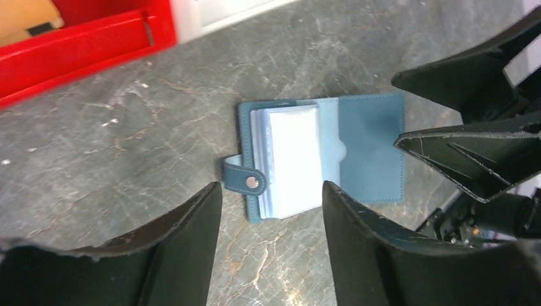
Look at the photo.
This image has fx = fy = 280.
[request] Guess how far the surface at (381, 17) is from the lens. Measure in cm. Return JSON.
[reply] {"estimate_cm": 30.0}
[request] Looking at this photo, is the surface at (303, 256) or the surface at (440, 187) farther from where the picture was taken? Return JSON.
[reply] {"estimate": "surface at (440, 187)"}
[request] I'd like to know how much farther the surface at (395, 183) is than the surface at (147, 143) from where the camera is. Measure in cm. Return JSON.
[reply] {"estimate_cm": 6.1}
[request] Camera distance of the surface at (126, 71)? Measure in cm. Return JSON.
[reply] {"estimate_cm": 18.4}
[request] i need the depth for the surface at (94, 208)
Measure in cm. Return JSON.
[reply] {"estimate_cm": 18.3}
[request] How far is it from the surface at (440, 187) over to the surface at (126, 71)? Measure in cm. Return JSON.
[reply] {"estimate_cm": 41.0}
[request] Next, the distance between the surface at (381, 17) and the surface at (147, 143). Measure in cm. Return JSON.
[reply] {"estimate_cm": 27.2}
